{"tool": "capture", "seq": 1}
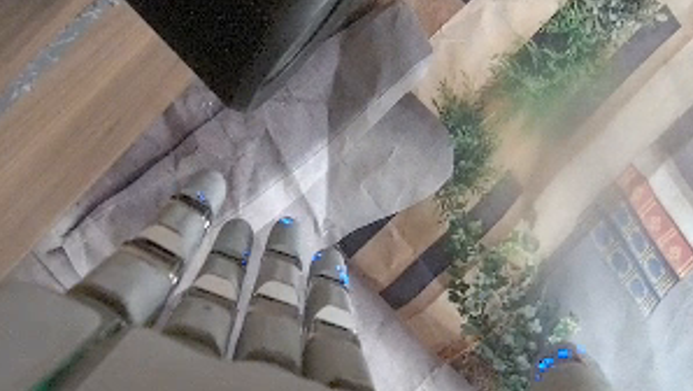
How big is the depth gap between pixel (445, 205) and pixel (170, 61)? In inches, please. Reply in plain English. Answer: Around 5.4 inches, I think.
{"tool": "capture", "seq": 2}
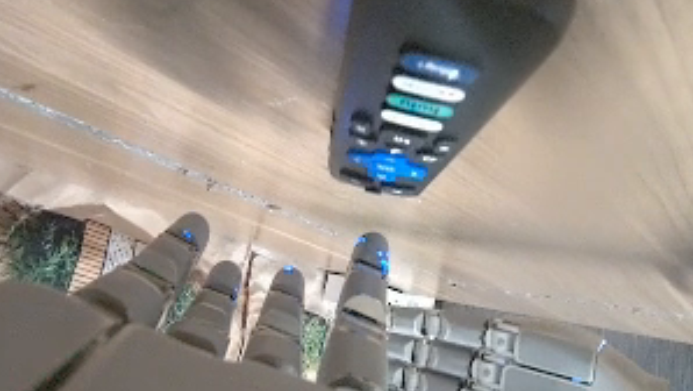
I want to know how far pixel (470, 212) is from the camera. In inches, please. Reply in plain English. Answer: Close to 11.8 inches.
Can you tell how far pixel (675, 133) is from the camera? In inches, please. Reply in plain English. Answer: The depth is 6.5 inches.
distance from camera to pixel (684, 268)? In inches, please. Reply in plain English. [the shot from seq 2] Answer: Roughly 12.4 inches from the viewpoint.
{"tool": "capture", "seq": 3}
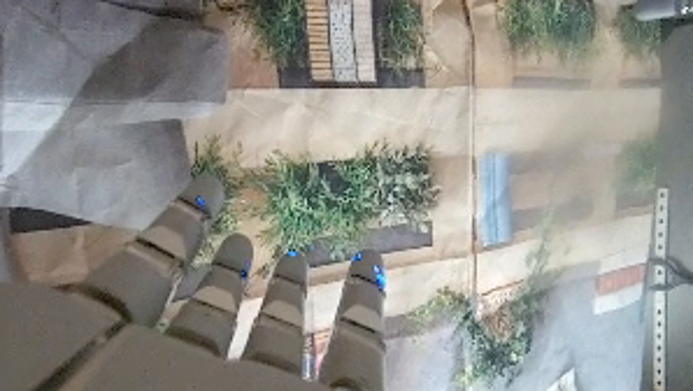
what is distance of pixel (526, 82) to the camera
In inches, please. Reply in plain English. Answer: I'd estimate 30.3 inches.
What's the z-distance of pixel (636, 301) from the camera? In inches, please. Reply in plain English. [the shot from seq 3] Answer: Roughly 38.3 inches.
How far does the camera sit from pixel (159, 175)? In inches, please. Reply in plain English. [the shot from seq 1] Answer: It's about 20.6 inches away.
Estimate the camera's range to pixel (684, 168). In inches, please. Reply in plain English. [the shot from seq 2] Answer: Pixel (684, 168) sits about 7.4 inches away.
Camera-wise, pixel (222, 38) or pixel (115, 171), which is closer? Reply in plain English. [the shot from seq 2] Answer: That's pixel (222, 38).
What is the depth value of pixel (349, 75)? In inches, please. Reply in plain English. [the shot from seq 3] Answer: The depth is 23.8 inches.
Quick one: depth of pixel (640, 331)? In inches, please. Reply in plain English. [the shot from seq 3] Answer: Its depth is about 39.1 inches.
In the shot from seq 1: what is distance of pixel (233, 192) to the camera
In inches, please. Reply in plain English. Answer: About 21.2 inches.
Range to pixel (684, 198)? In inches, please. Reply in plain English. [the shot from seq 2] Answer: About 8.3 inches.
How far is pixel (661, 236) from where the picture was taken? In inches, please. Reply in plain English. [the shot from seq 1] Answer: Approximately 25.1 inches.
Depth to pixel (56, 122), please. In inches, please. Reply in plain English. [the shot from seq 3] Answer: Its depth is about 18.8 inches.
